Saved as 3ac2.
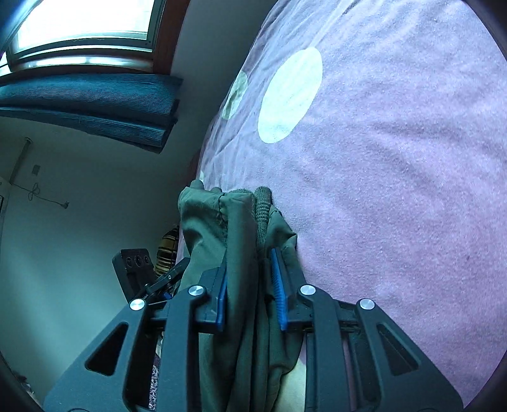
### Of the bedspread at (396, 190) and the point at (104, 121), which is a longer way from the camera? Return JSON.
{"estimate": "point at (104, 121)"}

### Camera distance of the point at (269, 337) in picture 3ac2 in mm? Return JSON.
{"estimate_mm": 95}

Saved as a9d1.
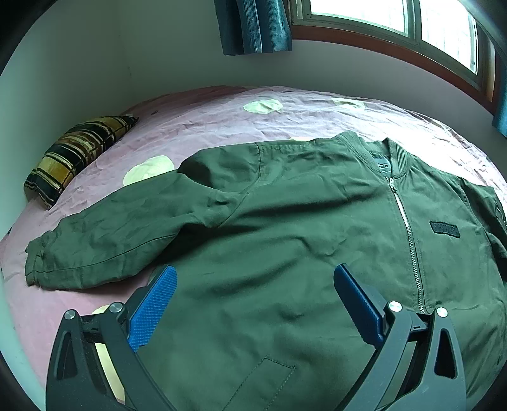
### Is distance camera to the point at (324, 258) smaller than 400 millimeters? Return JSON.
{"estimate": true}

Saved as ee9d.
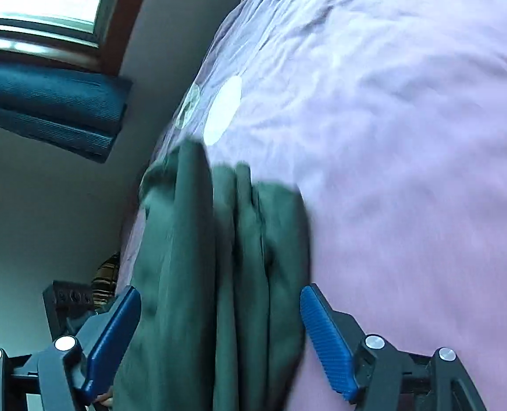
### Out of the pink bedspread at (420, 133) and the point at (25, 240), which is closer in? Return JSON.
{"estimate": "pink bedspread at (420, 133)"}

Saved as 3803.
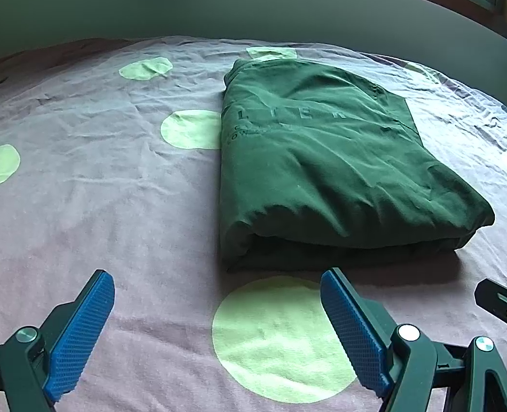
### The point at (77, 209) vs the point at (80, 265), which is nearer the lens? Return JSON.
{"estimate": "point at (80, 265)"}

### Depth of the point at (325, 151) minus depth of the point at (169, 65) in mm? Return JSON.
{"estimate_mm": -267}

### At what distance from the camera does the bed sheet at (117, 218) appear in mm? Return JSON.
{"estimate_mm": 253}

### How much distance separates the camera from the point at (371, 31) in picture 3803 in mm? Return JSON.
{"estimate_mm": 730}

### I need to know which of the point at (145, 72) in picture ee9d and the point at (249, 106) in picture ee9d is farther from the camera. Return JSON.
{"estimate": "point at (145, 72) in picture ee9d"}

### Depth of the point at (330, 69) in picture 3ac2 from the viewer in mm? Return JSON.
{"estimate_mm": 105}

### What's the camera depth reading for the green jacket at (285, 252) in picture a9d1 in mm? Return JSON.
{"estimate_mm": 192}

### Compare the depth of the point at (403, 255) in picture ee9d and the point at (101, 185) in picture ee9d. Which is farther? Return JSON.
{"estimate": "point at (101, 185) in picture ee9d"}

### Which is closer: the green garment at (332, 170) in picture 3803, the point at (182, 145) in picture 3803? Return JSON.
{"estimate": "green garment at (332, 170) in picture 3803"}

